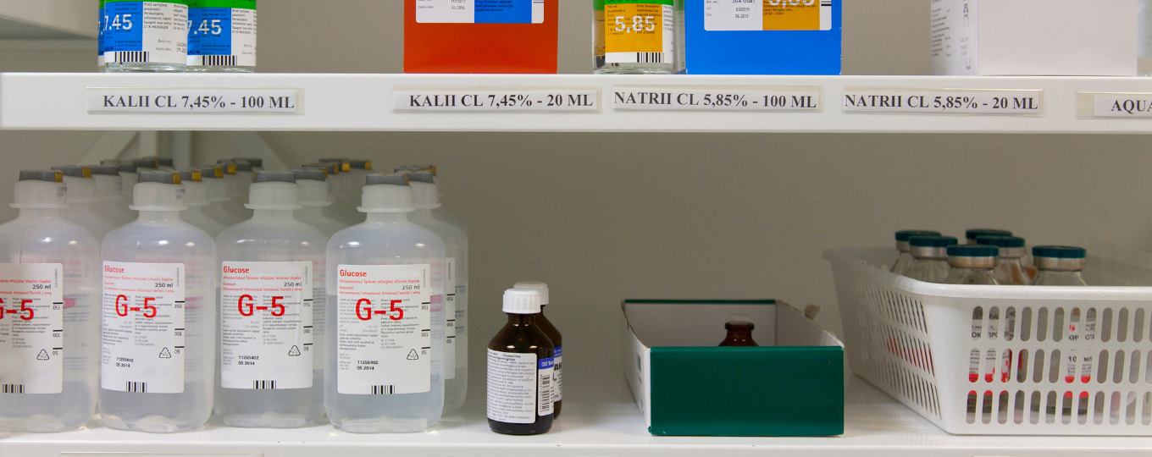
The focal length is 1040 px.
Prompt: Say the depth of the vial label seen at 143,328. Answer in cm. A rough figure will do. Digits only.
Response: 62

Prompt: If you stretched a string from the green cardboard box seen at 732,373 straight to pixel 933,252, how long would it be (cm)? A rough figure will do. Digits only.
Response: 19

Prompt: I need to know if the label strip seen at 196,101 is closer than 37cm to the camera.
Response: No

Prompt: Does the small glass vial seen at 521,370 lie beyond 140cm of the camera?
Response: No

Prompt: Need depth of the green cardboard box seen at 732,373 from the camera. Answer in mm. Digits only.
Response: 633

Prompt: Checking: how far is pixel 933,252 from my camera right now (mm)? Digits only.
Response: 725

